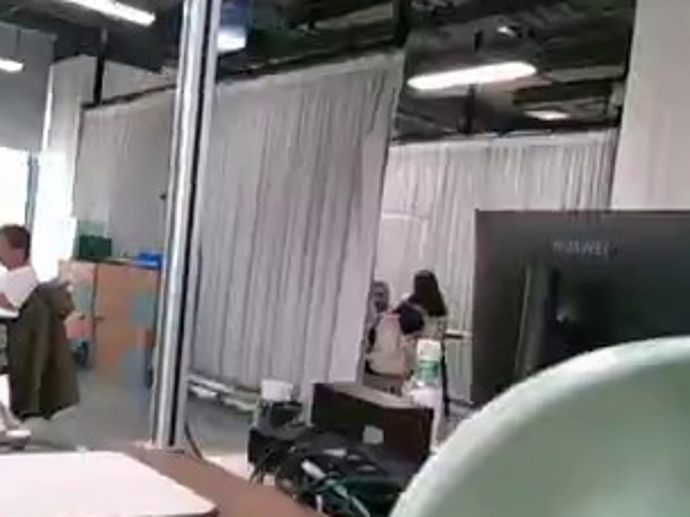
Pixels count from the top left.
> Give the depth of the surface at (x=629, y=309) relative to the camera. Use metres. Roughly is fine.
Around 1.06 metres
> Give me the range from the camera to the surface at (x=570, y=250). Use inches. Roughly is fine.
Around 45 inches
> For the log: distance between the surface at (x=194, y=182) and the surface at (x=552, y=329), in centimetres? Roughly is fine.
Around 62 centimetres
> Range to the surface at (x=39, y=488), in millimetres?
Around 957 millimetres
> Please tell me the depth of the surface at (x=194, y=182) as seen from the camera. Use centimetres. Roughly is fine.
Around 144 centimetres
